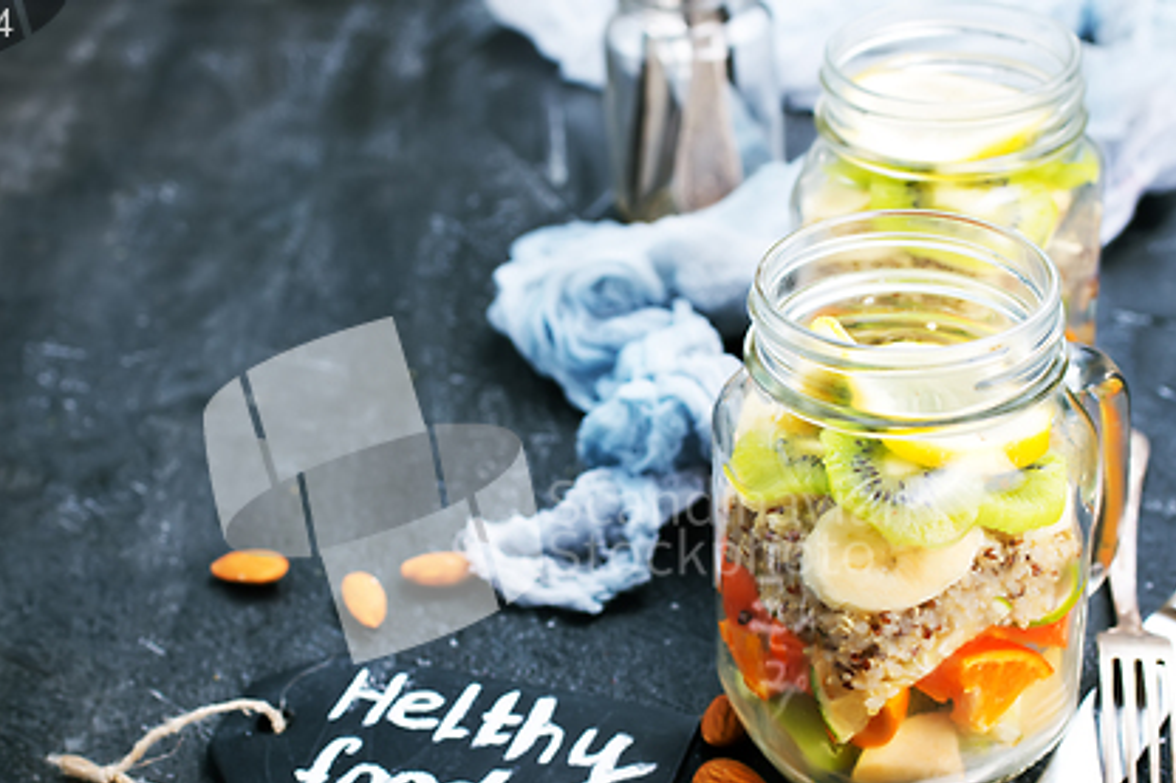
The blue cloth napkin at [623, 380] closer than 300 mm to the lens?

no

What's the depth of the twine string on tag at [142, 747] in this frame?

About 477 mm.

What distance separates the banana slice at [880, 566] from the camera?

404 mm or so.

Distance from camera to the metal fork at [1135, 668]: does it exceed 330 mm?

yes

